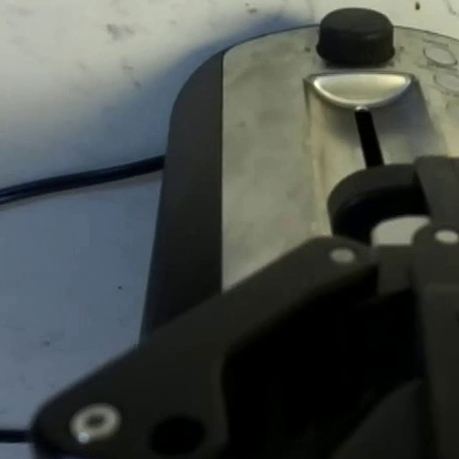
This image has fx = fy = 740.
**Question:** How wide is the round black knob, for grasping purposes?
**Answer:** approximately 2.7 cm

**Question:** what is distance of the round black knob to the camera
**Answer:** approximately 27.0 cm

